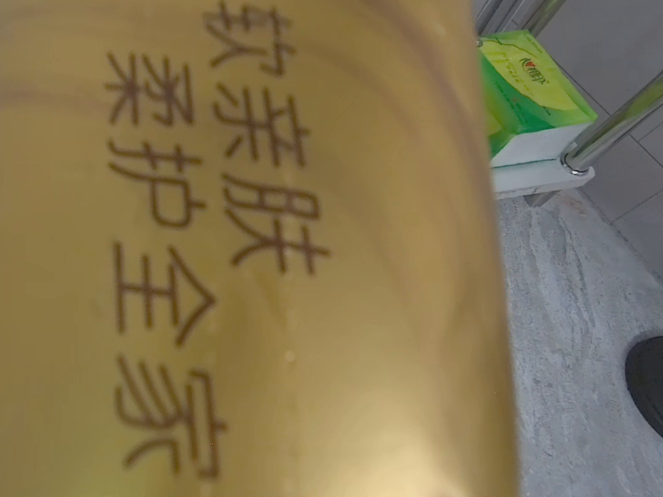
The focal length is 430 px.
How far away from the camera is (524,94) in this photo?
0.564m

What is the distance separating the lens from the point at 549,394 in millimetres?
496

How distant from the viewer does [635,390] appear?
1.711 ft

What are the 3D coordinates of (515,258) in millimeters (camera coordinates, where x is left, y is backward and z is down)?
(-198, -557, 10)

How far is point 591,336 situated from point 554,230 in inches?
4.69

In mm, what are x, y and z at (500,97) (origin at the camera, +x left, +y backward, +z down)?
(-186, -553, -165)

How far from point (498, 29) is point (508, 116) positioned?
22.8 centimetres

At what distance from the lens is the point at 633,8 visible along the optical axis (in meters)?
0.653

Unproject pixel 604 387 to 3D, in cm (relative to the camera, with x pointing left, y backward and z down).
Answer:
(-26.2, -51.8, 12.9)

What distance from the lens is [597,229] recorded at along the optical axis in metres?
0.610

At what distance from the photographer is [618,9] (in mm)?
664

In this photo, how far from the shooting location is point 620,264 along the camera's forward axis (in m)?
0.595

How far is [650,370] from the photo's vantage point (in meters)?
0.534

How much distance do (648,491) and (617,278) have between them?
0.207 meters

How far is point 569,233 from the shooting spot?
595mm
